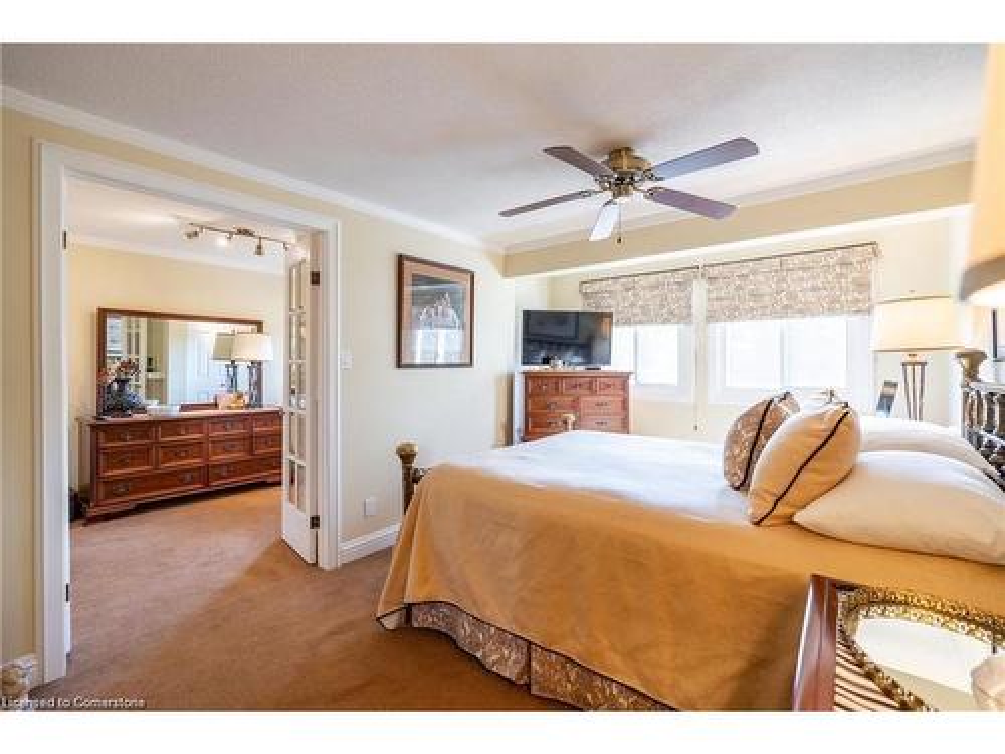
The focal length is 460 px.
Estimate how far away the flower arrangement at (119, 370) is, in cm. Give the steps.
Edges: (98, 374), (139, 367)
Physical size ≈ 35.6 cm
Size in pixels = √((139 - 98)² + (374 - 367)²) = 42 px
Depth = focal length × physical size / size in pixels = 460 × 35.6 / 42 = 389.9 cm
